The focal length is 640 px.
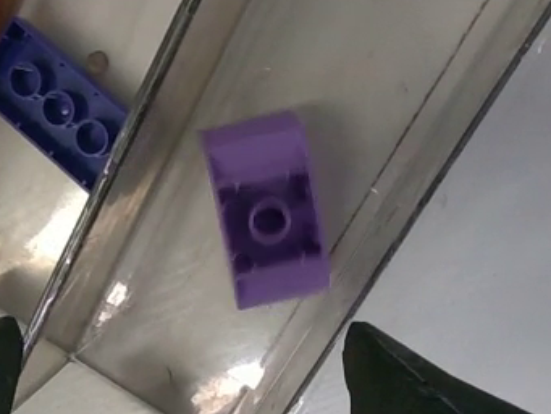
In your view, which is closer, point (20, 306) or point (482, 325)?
point (482, 325)

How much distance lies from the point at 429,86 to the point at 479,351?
0.09 metres

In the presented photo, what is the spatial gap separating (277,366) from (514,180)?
10.6 cm

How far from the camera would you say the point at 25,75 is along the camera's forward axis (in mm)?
227

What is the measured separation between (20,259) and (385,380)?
0.592ft

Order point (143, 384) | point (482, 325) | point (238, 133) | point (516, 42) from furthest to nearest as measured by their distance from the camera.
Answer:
point (143, 384) > point (482, 325) > point (238, 133) > point (516, 42)

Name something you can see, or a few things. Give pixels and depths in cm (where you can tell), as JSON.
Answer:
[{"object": "tray", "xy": [141, 164]}, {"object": "purple lego", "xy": [265, 209], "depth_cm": 20.2}]

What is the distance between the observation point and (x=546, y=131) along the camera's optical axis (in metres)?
0.22

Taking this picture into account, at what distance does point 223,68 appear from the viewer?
0.740 ft

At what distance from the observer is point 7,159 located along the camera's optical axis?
0.790 feet

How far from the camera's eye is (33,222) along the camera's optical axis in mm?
244

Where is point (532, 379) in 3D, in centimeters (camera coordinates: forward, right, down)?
(22.9, 9.0, 6.1)

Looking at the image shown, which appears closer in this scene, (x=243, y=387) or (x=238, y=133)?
(x=238, y=133)

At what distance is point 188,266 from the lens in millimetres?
239

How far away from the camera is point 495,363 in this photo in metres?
0.23

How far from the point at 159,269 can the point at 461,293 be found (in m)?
0.11

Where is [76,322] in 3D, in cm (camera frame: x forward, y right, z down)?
(24.0, -7.8, 4.5)

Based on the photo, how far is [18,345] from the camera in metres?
0.14
